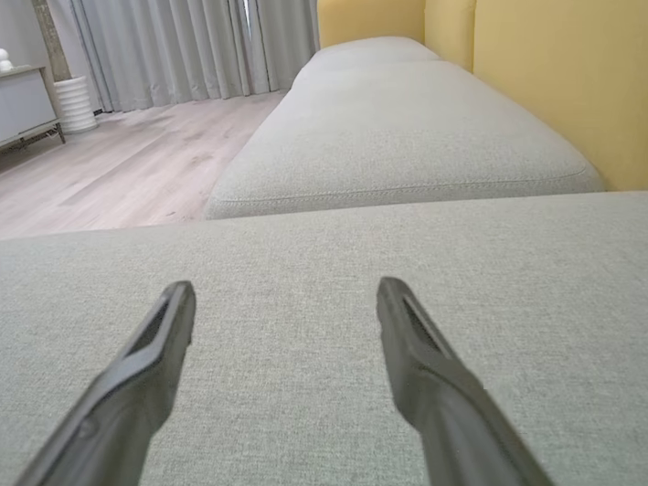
Operator: Roughly how far is the spot at pixel <297, 52> from the spot at pixel <58, 11> in the actual scene, in feet?
Robot: Roughly 6.3 feet.
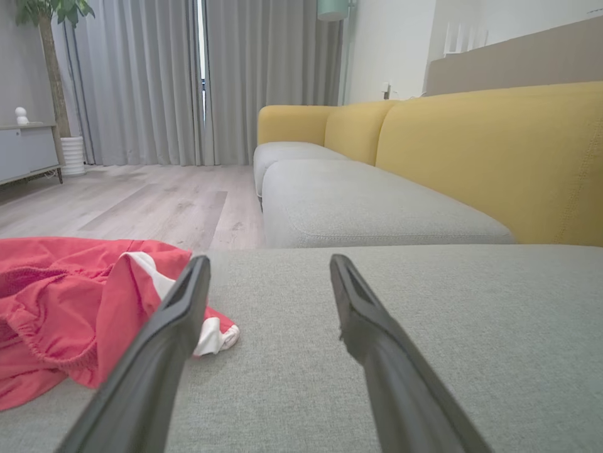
Operator: Roughly how far is the spot at pixel <294, 86> from the garment @ <24, 314> in the actual scene, in feet?
Robot: Roughly 12.5 feet.
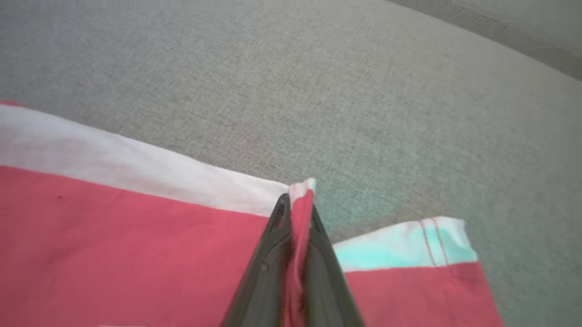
Operator: Roughly how far is the spot at pixel <104, 178> from the spot at pixel <473, 147> in the actual scene, in feet?
Robot: Roughly 0.7 feet.
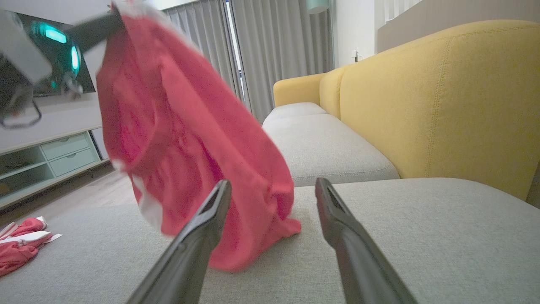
Operator: Roughly how far is the spot at pixel <260, 110> from the garment @ <181, 139> in the actual scene, in feet?
Robot: Roughly 12.1 feet.
